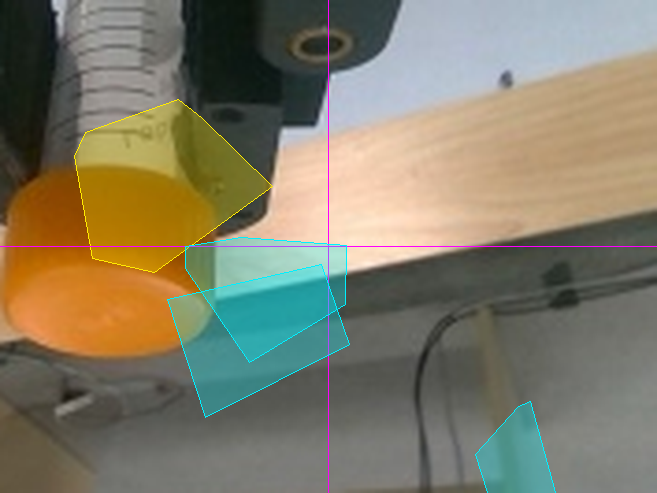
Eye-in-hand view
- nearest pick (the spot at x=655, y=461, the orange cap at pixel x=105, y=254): the orange cap at pixel x=105, y=254
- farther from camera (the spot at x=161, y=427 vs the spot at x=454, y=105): the spot at x=161, y=427
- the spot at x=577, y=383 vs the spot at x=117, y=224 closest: the spot at x=117, y=224
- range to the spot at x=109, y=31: 90 millimeters
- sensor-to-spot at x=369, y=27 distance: 69 millimeters
